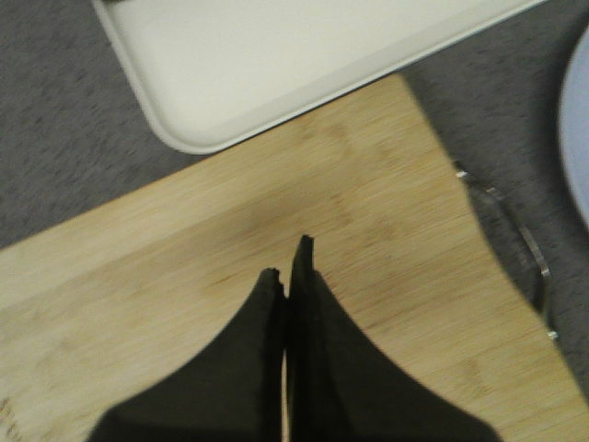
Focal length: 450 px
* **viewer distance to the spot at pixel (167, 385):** 3 inches.
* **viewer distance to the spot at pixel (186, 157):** 11 inches.
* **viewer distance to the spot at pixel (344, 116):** 11 inches.
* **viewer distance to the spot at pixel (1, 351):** 10 inches.
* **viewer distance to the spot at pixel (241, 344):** 3 inches.
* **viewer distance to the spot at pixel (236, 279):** 10 inches.
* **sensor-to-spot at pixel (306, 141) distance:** 11 inches.
